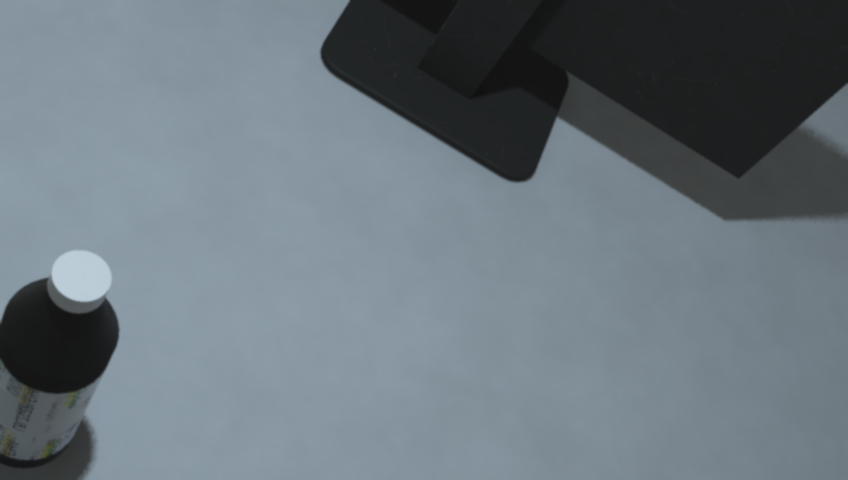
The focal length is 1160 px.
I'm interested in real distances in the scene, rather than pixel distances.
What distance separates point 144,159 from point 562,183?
1.255 feet

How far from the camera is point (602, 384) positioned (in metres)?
0.957

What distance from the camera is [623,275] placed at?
3.385 ft

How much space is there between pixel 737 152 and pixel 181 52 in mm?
488

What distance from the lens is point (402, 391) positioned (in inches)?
34.33

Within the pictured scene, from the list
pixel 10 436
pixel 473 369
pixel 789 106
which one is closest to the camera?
pixel 10 436

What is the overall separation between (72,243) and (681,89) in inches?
20.46

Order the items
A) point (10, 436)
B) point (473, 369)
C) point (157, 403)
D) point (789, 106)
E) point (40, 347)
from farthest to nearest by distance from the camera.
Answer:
point (789, 106) > point (473, 369) > point (157, 403) > point (10, 436) > point (40, 347)

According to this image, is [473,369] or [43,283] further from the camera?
[473,369]

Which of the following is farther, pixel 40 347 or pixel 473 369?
pixel 473 369

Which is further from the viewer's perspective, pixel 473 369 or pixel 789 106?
pixel 789 106

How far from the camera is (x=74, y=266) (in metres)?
0.595

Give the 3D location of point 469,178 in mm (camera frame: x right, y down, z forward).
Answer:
(40, -54, 1014)

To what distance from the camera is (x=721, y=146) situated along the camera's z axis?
3.374ft

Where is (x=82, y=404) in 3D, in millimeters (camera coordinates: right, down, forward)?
(-198, 95, 673)

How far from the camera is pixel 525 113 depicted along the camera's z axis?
107.2cm

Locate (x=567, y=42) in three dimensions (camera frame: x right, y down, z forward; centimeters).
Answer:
(12.4, -17.1, 100.2)

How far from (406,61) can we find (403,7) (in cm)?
6.6

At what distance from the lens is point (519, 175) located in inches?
40.47

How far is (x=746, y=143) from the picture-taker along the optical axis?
3.336 ft

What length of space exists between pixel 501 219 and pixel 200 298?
28.8 cm

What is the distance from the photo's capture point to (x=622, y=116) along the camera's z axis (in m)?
1.143

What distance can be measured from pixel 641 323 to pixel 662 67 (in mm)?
221
